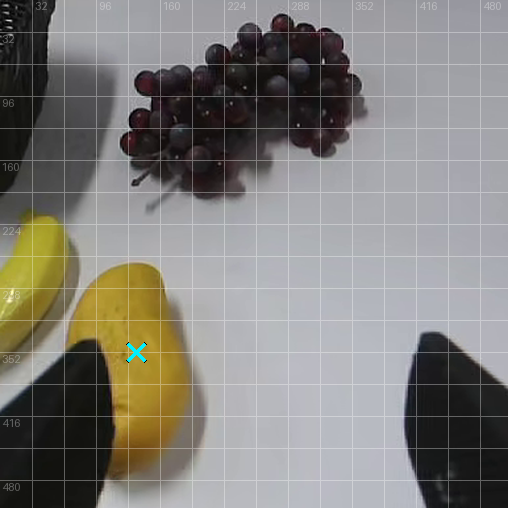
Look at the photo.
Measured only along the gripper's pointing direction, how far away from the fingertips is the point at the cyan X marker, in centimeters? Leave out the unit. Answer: 16.0
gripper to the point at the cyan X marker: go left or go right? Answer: left
